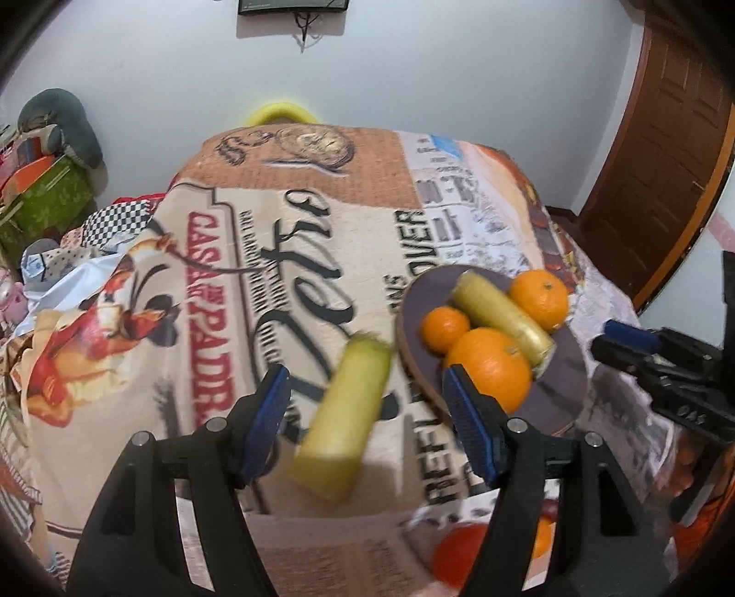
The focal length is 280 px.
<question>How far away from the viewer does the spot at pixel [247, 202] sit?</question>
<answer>11.8 in</answer>
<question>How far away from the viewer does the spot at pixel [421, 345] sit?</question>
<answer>8.0 in</answer>
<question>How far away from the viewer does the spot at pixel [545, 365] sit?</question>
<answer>7.9 in</answer>
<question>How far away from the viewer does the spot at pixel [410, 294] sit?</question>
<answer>9.4 in</answer>
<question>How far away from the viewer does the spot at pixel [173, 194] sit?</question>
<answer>9.8 in</answer>
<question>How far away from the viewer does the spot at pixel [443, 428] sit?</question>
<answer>7.0 in</answer>
